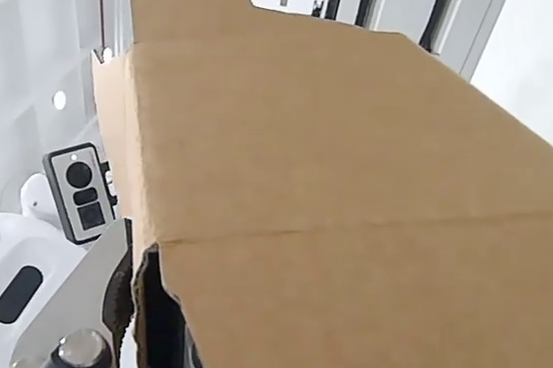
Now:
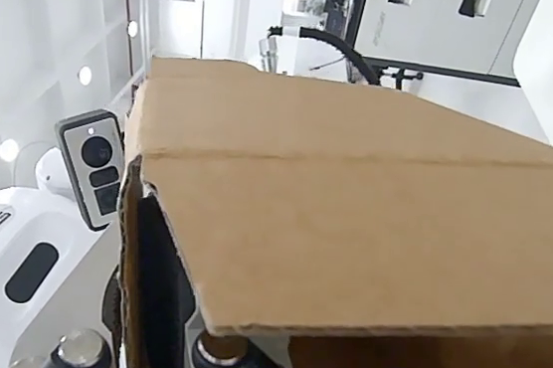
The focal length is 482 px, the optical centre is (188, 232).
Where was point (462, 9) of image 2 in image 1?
[421, 45]
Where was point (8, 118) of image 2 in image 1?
out of view
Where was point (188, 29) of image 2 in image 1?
hidden
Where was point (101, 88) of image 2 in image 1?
[76, 112]
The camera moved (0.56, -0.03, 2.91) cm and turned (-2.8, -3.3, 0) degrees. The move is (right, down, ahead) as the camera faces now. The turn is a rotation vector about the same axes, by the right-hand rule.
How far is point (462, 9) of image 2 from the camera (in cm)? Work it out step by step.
In image 1: (421, 45)
Lens distortion: too large to triangulate
Depth by eye ≈ 87.2 cm
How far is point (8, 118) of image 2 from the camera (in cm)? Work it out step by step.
In image 1: out of view, so can't triangulate
Depth by eye ≈ 474.3 cm
